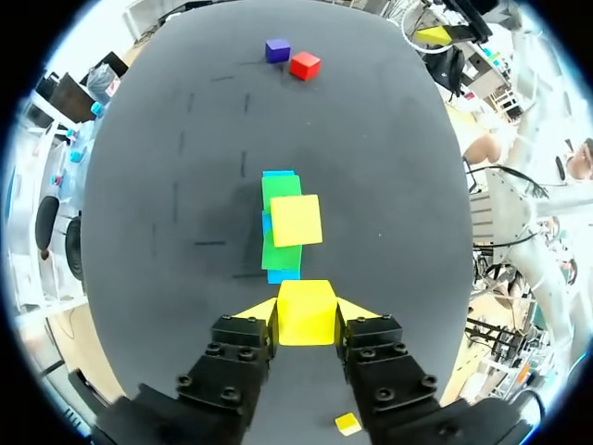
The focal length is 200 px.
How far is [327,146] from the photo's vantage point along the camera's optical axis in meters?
0.222

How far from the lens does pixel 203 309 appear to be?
0.186 meters

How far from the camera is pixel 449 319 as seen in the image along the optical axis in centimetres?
24.4

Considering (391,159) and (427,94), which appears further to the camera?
(427,94)

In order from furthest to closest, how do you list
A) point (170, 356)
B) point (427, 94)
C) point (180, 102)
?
point (427, 94) → point (180, 102) → point (170, 356)

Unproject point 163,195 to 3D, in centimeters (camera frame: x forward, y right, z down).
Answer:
(18.5, -16.9, -3.7)

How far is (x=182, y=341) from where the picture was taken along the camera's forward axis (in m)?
0.176

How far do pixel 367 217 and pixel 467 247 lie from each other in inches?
8.80

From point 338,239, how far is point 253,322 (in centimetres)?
15.6

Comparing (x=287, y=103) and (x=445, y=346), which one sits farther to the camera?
(x=445, y=346)

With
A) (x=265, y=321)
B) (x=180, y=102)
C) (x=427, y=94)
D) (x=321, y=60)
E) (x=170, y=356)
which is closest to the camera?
(x=265, y=321)

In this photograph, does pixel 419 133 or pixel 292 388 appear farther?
pixel 419 133

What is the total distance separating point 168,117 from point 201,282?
0.742 ft

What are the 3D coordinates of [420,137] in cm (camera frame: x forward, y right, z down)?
(25.2, 18.5, -14.3)

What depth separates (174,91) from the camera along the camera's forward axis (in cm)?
19.1

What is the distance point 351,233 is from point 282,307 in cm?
14.6

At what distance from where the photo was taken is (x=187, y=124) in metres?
0.194

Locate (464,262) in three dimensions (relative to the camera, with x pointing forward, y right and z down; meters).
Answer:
(0.255, 0.280, 0.064)

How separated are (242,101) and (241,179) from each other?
0.113 meters

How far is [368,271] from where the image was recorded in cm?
22.0

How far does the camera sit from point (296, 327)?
0.304 ft

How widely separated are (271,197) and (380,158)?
166 mm

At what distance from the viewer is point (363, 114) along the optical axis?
236 mm
